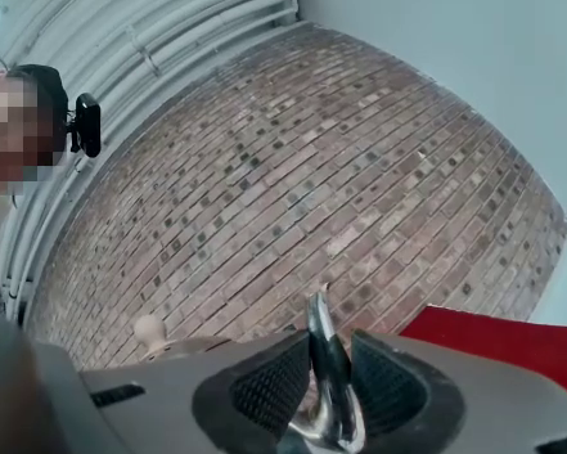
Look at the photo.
the surface at [422, 277] depth (from camera): 49.7 centimetres
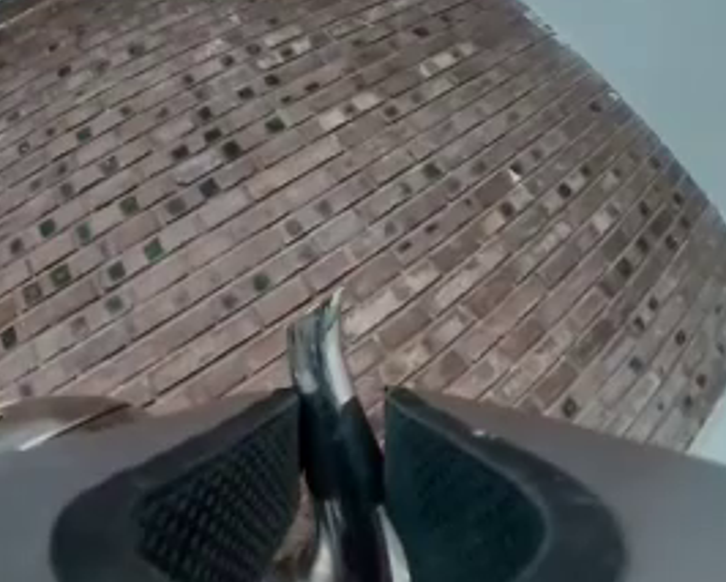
the surface at [582, 66] depth (from camera): 103.5 centimetres
